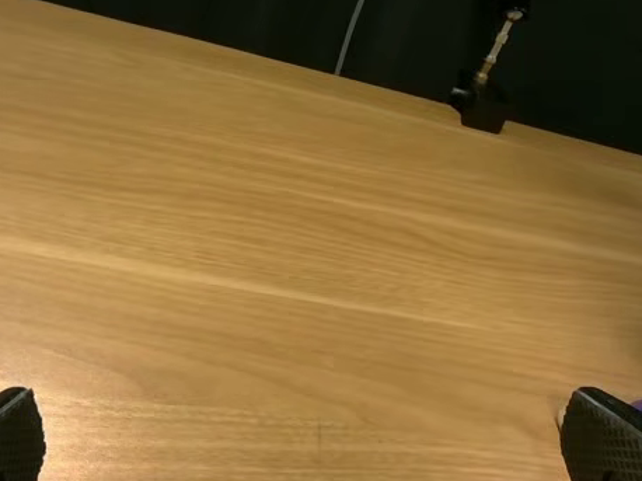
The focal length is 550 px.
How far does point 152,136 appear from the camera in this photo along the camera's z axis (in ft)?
1.317

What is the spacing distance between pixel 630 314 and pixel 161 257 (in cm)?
33.6

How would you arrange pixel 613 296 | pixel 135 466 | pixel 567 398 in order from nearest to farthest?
pixel 135 466
pixel 567 398
pixel 613 296

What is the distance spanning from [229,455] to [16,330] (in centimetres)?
11.4

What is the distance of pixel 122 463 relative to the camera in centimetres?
21.6

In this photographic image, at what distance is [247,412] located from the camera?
252mm

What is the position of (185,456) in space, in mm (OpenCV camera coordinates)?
(-57, 90, 227)

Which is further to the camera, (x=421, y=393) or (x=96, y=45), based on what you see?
(x=96, y=45)

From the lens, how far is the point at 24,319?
0.827ft

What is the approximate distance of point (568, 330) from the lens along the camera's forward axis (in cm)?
37.4

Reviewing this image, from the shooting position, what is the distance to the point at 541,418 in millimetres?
305

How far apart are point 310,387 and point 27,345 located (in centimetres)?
13.4

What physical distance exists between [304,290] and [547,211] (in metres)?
0.280

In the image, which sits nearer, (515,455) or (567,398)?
(515,455)

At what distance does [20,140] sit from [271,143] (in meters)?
0.185

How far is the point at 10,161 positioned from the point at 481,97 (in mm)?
460

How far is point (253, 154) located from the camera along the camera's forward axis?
16.72 inches

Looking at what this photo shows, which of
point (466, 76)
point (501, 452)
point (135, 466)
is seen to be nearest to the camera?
point (135, 466)

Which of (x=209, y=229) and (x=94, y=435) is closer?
(x=94, y=435)

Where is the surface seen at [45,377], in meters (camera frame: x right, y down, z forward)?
(-0.120, 0.060, 0.233)

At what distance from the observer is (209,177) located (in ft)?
1.260

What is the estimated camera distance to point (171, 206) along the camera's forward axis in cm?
34.7

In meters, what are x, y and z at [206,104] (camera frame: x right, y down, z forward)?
(-0.098, -0.117, 0.464)
